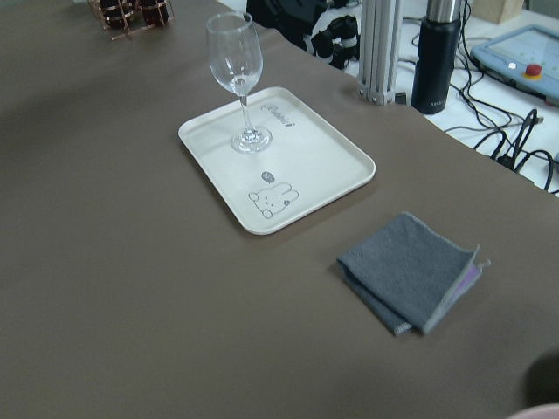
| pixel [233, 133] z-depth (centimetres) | 71 |
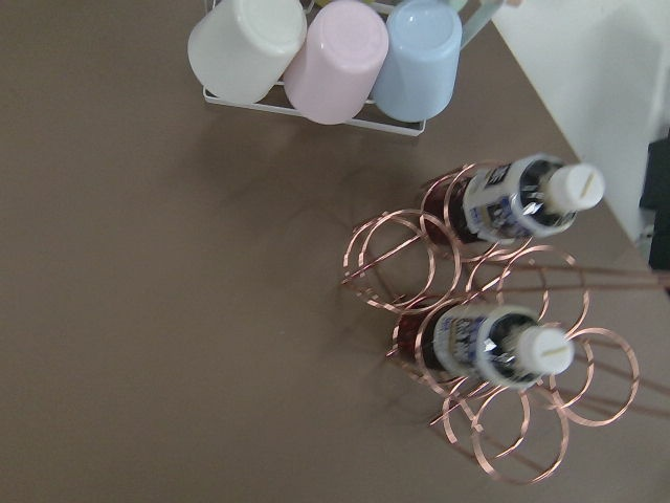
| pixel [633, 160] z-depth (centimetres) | 72 |
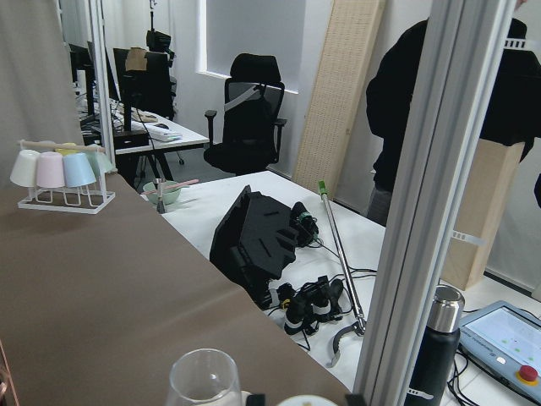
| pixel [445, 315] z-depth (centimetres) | 60 |
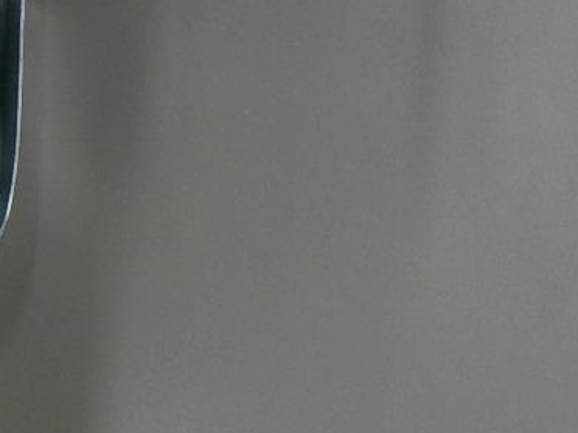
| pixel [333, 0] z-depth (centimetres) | 29 |
